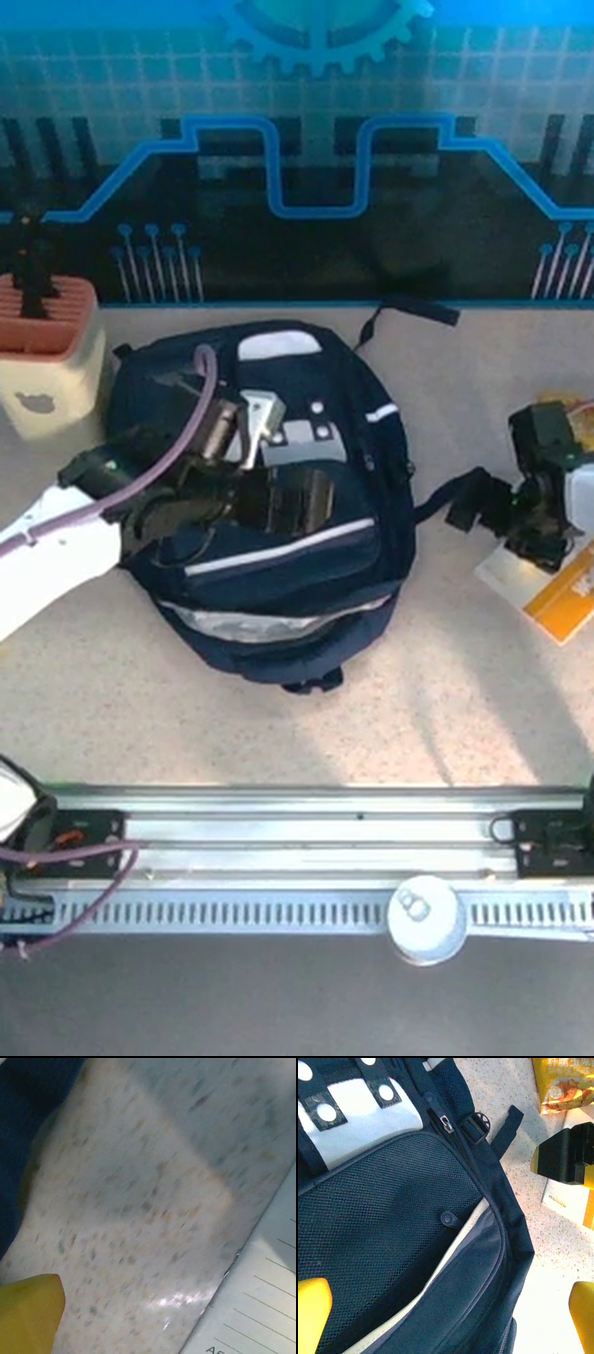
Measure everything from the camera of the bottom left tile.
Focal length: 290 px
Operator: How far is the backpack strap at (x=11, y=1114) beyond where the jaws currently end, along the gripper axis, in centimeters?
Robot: Approximately 3.2 cm.
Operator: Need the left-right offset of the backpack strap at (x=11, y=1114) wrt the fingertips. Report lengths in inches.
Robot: Roughly 2.5 in left.
